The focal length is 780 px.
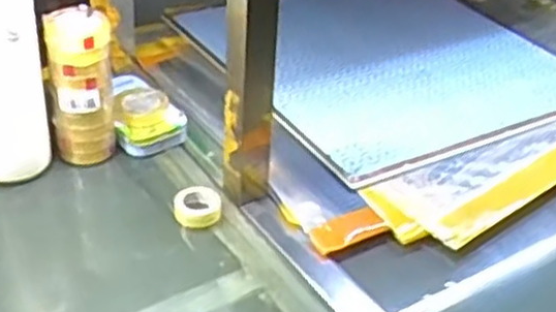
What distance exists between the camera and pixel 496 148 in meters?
0.717

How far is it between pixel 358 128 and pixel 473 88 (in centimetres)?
14.5

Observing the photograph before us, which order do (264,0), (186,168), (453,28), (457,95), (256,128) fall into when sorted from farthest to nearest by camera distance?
(453,28) > (457,95) > (186,168) > (256,128) > (264,0)

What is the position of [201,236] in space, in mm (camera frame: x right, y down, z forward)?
(-61, 64, 626)

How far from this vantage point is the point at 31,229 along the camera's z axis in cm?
70.7

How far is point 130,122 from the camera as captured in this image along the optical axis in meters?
0.695

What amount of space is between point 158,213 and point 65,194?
0.112 meters

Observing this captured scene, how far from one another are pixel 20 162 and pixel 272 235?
216mm

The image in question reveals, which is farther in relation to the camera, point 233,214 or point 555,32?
point 555,32

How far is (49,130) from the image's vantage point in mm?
663

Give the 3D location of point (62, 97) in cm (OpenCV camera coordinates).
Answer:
(-17.5, -4.8, 64.3)

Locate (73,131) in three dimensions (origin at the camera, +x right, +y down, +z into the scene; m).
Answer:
(-0.172, -0.021, 0.667)

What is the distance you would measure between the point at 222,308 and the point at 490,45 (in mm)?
476

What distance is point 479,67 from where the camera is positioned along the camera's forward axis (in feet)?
2.686

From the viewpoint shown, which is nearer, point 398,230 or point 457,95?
point 398,230

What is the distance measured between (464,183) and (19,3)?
1.286 ft

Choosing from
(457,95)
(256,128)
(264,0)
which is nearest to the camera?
(264,0)

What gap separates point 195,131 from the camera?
732 mm

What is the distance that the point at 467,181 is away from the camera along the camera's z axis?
26.73 inches

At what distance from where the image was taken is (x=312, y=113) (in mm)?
763

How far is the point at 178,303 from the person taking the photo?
0.562 m

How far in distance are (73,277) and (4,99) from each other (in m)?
0.207

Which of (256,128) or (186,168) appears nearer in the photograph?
(256,128)
